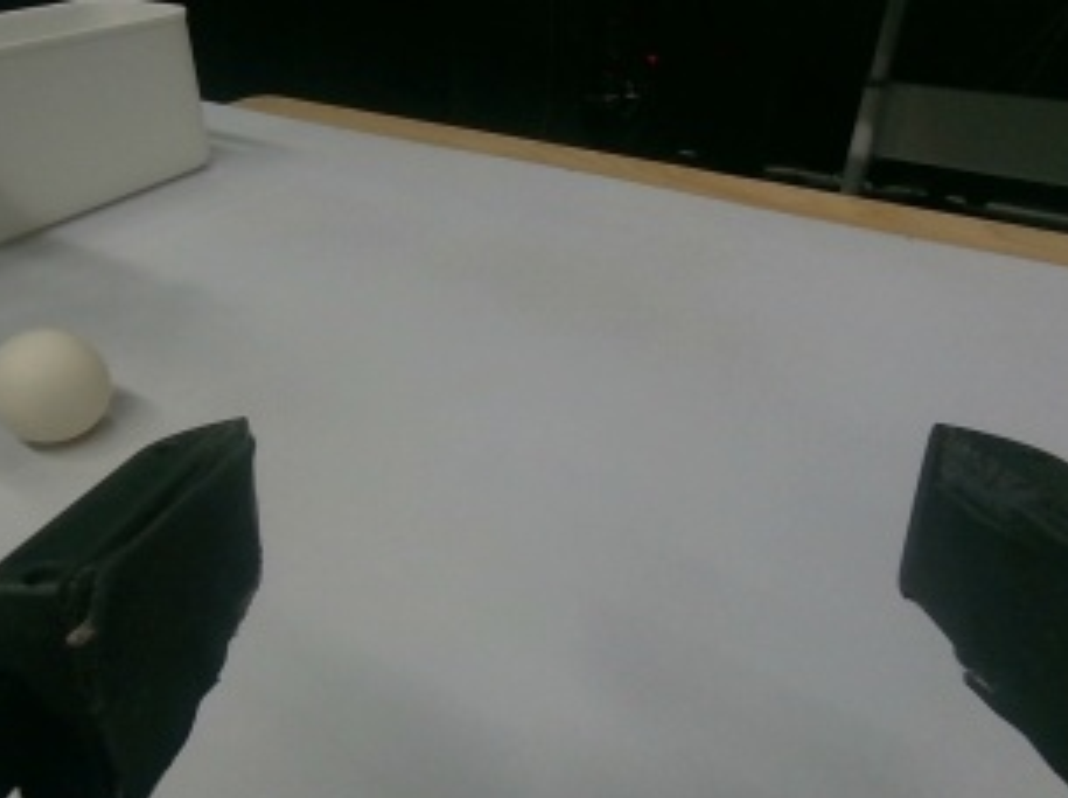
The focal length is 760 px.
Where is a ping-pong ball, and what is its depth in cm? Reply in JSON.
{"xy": [47, 379], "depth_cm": 25.3}
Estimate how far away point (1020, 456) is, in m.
0.076
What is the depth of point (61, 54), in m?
0.399
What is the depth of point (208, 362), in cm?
31.6
